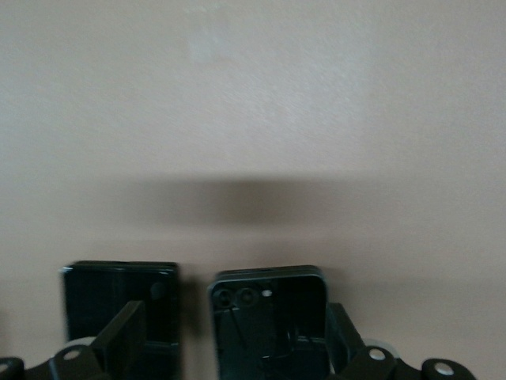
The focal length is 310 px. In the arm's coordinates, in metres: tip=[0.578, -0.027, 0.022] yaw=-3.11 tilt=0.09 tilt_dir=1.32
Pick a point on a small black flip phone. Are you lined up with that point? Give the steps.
Small black flip phone: at (269, 320)
Spot straight below the gripper: (238, 293)
Gap right in the image ≈ 0.017 m
Gap up in the image ≈ -0.017 m
Image right, in the arm's axes = (cos(yaw), sin(yaw)) = (cos(-3.11), sin(-3.11)) = (-1.000, -0.032)
Image up, in the arm's axes = (-sin(yaw), cos(yaw)) = (0.032, -1.000)
Move = gap right * image right + gap up * image up = 0.017 * (-1.000, -0.032) + (-0.017) * (0.032, -1.000) = (-0.018, 0.016) m
New position = tip + move = (0.578, -0.027) + (-0.018, 0.016) = (0.560, -0.011) m
Length of the move = sqrt((-0.018)^2 + 0.016^2) = 0.024 m
Lined up (within 0.02 m)? 0.024 >= 0.02, so no
